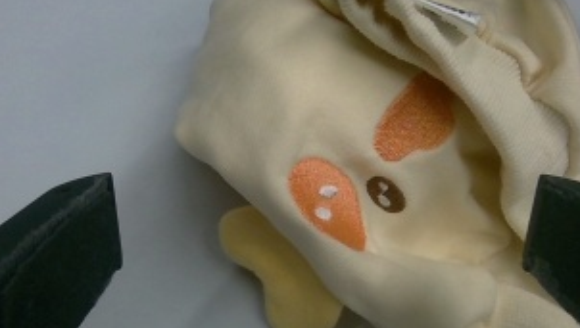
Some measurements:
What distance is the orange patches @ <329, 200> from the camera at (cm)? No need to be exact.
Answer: Roughly 11 cm from the viewpoint.
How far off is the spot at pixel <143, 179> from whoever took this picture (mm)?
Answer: Approximately 160 mm.
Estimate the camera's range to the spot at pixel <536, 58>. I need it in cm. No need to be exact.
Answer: About 13 cm from the camera.
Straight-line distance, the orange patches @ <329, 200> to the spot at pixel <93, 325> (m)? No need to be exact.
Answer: Around 0.08 m.
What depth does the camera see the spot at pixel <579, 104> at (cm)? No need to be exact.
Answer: Looks like 13 cm.
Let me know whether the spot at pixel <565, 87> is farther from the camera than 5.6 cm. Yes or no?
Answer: Yes
